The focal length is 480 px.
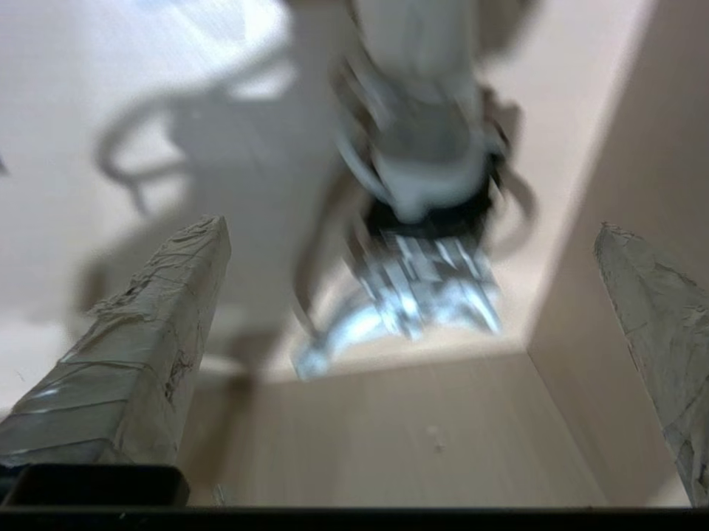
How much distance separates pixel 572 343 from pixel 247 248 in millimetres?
172

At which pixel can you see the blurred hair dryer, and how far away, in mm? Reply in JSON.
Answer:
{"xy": [419, 147], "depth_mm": 154}

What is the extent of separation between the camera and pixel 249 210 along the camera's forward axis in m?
0.207

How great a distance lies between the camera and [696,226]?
0.539 feet

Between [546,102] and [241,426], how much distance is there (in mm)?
220

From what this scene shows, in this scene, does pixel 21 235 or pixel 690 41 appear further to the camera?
pixel 21 235

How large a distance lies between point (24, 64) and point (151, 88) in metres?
0.039

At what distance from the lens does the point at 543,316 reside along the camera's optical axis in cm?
26.8

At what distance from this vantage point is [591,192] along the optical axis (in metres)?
0.221

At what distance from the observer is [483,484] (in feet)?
0.763

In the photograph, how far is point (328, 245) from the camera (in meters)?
0.226

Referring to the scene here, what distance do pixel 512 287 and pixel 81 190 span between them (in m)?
0.213

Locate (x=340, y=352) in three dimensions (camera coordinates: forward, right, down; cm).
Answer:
(27.6, -0.8, 5.1)

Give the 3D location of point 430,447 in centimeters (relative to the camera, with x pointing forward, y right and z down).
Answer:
(24.8, 4.0, 9.6)

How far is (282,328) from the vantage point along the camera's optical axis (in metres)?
0.256

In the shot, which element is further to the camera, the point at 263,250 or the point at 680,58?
the point at 263,250

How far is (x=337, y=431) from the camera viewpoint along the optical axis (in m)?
0.255

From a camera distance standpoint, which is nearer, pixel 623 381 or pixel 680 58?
pixel 680 58
